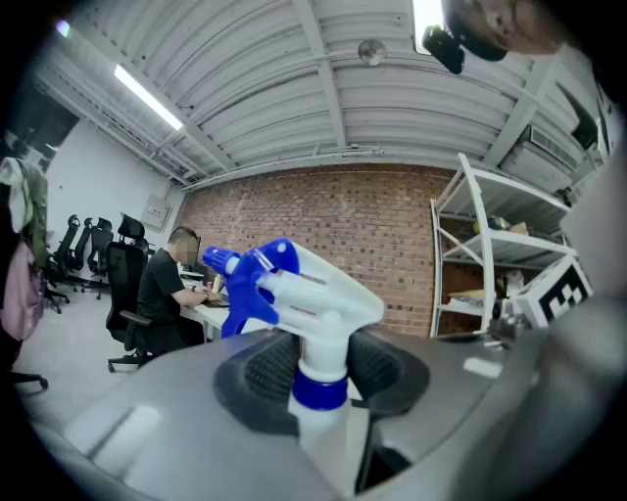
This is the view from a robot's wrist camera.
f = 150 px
<question>Is pixel x=431, y=135 farther from the camera than pixel x=424, y=326? Write 1 for yes and 0 for no.</question>
<answer>1</answer>
<question>Which has the larger distance to the camera, pixel x=264, y=127 or pixel x=394, y=123?</question>
<answer>Pixel x=264, y=127.</answer>
<question>What's the range from the camera to pixel x=425, y=249? A rough figure will do.</question>
<answer>~1.2 meters.</answer>
